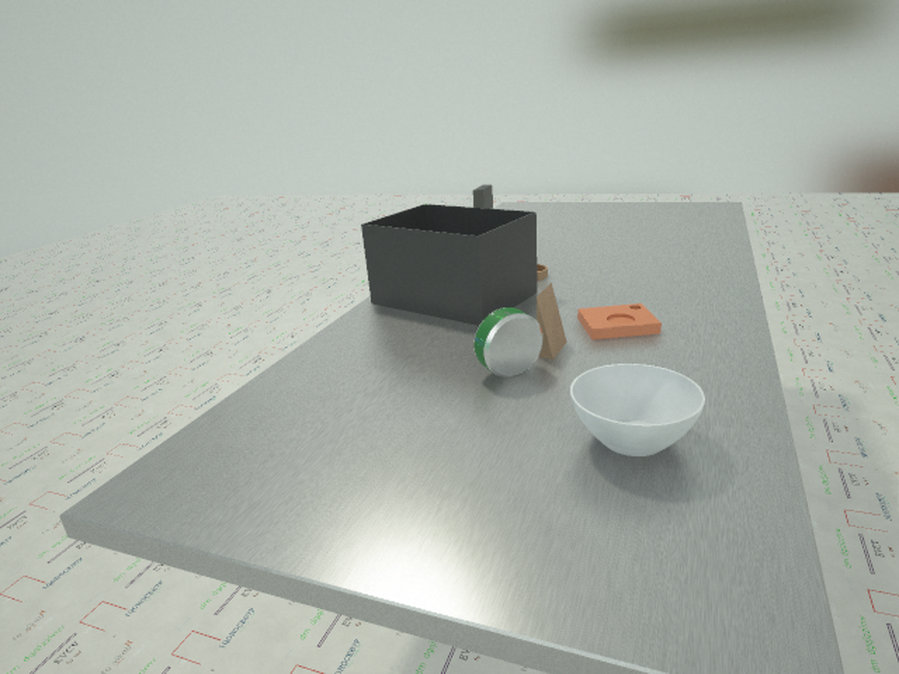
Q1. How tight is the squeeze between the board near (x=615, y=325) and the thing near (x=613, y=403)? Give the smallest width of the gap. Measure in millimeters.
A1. about 195 mm

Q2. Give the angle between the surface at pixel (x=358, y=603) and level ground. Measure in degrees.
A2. about 89°

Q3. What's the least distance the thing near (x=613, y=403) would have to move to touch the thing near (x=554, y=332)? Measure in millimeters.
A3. about 149 mm

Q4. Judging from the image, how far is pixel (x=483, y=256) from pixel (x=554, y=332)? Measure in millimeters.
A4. about 163 mm

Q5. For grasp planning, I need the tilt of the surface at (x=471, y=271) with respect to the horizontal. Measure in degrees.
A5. about 90°

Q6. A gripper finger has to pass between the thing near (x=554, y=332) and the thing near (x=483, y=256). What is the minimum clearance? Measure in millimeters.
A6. about 116 mm

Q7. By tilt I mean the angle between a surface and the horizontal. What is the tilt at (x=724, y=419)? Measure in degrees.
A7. about 0°

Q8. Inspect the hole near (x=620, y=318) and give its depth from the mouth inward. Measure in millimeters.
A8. about 5 mm

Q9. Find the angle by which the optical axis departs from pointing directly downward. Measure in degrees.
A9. about 67°

